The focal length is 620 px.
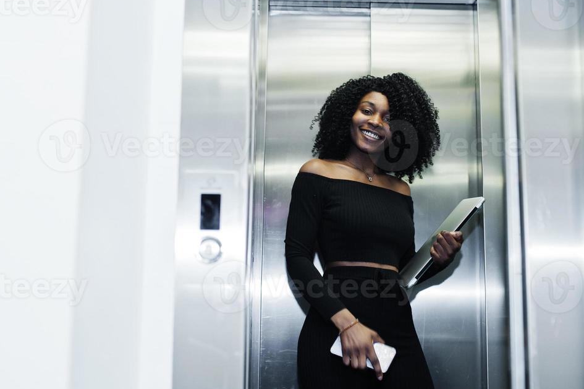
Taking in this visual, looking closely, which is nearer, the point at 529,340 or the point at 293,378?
the point at 529,340

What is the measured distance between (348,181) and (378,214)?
0.16m

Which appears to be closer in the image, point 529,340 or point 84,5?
point 84,5

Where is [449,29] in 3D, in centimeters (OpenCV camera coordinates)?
(77, -81, 305)

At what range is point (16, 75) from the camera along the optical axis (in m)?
1.17

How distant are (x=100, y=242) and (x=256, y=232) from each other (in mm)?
1112

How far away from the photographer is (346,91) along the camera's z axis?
277 centimetres

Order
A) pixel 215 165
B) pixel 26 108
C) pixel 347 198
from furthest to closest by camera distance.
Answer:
pixel 347 198, pixel 215 165, pixel 26 108

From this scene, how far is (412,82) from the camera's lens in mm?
2871

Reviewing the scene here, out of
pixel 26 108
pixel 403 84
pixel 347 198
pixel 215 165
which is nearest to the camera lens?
pixel 26 108

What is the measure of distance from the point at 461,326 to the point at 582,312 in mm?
1303

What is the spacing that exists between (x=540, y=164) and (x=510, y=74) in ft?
0.85

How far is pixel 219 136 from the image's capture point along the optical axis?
4.92ft

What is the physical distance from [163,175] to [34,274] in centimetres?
43

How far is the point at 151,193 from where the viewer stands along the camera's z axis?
1.48 meters

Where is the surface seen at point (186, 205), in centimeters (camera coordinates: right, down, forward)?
(-25, 2, 147)

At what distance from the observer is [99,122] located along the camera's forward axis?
1.24m

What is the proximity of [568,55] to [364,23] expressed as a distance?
1534 mm

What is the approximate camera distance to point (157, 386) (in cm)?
145

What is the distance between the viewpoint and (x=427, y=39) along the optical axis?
304 cm

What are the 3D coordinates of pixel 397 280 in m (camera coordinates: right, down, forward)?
(0.36, 0.30, 2.19)

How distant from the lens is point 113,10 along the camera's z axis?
1.30 m
